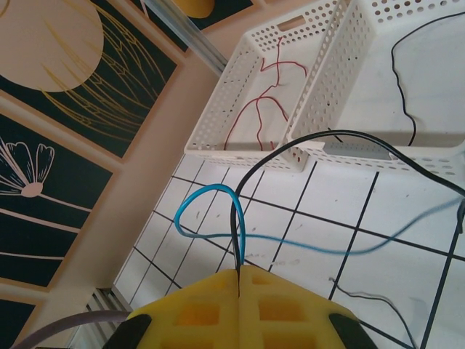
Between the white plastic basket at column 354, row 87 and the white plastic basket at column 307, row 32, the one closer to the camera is the white plastic basket at column 354, row 87.
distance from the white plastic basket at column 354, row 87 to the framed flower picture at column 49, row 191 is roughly 26.4 inches
